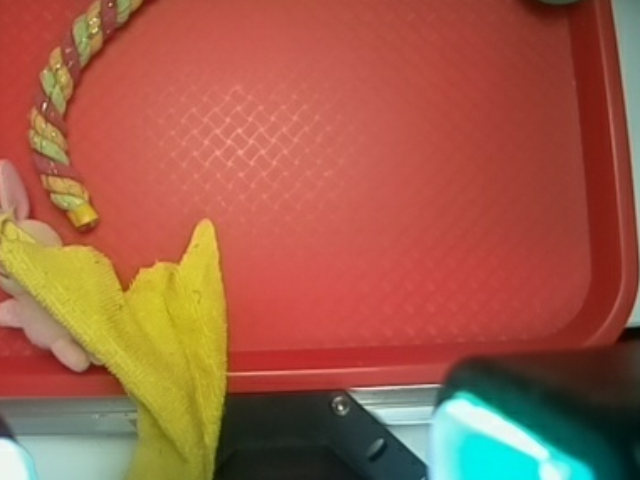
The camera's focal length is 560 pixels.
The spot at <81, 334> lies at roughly 23.7 cm from the camera.
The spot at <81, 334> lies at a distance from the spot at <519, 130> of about 24.8 cm.
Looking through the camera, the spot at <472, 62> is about 31.0 cm away.
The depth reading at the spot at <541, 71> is 31.6 cm.
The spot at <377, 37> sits 30.1 cm from the camera.
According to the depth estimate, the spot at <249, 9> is 29.1 cm from the camera.
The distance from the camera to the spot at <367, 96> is 29.8 cm.
